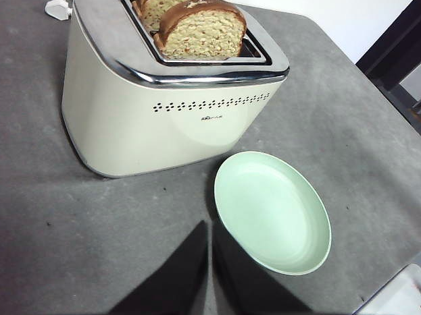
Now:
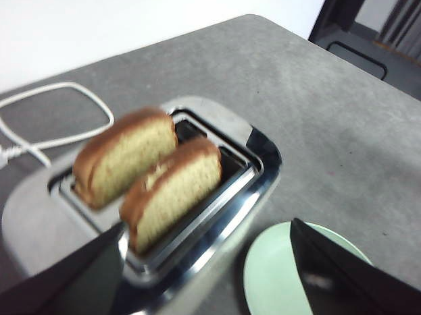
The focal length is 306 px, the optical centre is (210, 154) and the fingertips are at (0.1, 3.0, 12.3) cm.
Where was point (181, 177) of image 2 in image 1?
[213, 18]
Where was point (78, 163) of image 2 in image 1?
out of view
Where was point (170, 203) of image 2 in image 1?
[197, 34]
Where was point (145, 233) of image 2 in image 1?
[171, 47]
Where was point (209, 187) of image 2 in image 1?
[227, 55]
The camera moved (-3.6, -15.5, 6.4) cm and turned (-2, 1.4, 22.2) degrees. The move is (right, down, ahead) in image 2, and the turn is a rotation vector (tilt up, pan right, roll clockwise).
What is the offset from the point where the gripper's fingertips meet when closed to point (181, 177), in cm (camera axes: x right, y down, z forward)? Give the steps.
Same point in image 1: (213, 18)
Lens distortion: small
Without the rotation = (213, 18) rotated by (2, -1.4, -22.2) degrees = (151, 16)
Parallax in y = 16 - 177 = -161 px
Pixels from centre = 16 - 154 = -138 px
Depth = (focal length · move down - pixels from centre · move ahead) / parallax = (306 · (-15.5) - (-138) · 6.4) / (-161) = (-4743 - (-883.2)) / (-161) = -3859.8 / (-161) = 24.0 cm
Right of the camera = (x - centre x) · depth / focal length = (181 - 210) · 24.0 / 306 = -2.3 cm
Down from the camera = (y - centre y) · depth / focal length = (177 - 154) · 24.0 / 306 = 1.8 cm
Offset = (right, down, depth) - fingertips = (-2.3, 1.8, 24.0) - (0.1, 3.0, 12.3) = (-2.4, -1.2, 11.7) cm
Would closing now pinch that exact spot? no
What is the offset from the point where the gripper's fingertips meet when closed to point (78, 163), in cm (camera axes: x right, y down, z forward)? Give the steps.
Same point in image 1: out of view, so can't triangulate
Estimated depth ≈ 24.0 cm
Right of the camera = (x - centre x) · depth / focal length = (78 - 210) · 24.0 / 306 = -10.4 cm
Down from the camera = (y - centre y) · depth / focal length = (163 - 154) · 24.0 / 306 = 0.7 cm
Offset = (right, down, depth) - fingertips = (-10.4, 0.7, 24.0) - (0.1, 3.0, 12.3) = (-10.5, -2.3, 11.7) cm
Would closing now pinch that exact spot? no
